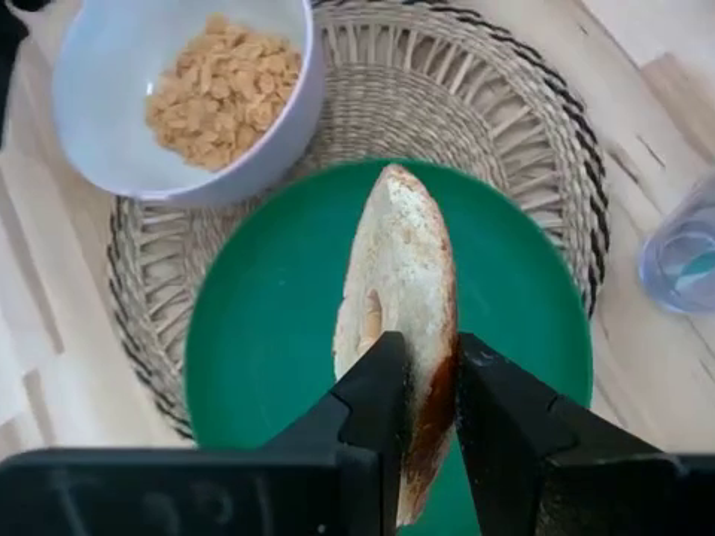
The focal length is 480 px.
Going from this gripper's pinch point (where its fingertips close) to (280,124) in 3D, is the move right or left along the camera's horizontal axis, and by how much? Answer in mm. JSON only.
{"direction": "left", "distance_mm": 60}

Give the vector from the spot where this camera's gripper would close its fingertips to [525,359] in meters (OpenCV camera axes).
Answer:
(0.086, 0.037, 0.183)

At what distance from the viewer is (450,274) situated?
0.101 m

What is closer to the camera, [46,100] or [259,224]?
[259,224]

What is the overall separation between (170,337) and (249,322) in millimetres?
78

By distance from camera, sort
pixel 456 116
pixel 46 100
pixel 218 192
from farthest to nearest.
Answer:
pixel 46 100 > pixel 456 116 > pixel 218 192

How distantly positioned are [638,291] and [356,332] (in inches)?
9.68

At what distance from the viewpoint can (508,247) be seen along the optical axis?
0.301m

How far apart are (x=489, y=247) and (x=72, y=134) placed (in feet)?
0.923

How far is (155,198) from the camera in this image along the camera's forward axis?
29.7 cm

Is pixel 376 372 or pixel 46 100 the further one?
pixel 46 100

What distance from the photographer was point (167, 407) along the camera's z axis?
14.26 inches

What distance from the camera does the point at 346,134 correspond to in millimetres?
372

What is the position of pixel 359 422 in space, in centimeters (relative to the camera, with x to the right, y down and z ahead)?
(0.0, 2.1, 6.5)

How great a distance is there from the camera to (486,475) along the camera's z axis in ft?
0.258

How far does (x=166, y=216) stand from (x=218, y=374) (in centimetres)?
14.6

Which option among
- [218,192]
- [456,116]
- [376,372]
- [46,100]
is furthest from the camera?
[46,100]

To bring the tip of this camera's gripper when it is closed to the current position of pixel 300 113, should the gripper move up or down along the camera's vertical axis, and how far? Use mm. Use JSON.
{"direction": "up", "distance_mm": 110}

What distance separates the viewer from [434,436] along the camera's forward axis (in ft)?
0.317

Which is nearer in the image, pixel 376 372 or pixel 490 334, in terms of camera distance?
pixel 376 372

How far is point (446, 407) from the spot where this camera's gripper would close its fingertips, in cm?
1.5

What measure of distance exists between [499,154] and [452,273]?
0.264 metres

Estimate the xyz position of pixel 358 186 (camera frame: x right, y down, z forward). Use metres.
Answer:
(0.001, -0.055, 0.327)

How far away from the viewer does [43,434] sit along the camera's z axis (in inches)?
15.27

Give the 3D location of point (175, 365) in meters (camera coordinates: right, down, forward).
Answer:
(-0.136, 0.073, 0.369)

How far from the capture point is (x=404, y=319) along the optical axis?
104mm

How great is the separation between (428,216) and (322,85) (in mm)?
232
